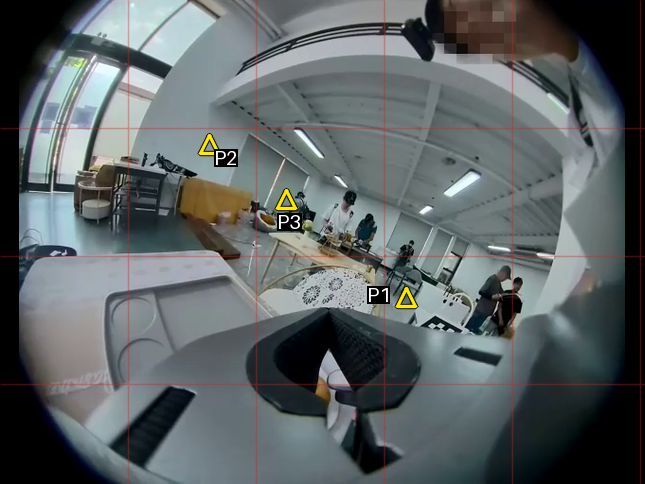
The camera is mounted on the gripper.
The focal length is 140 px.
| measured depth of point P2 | 7.2 feet |
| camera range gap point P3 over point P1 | 6.7 feet |
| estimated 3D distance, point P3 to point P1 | 17.2 feet |
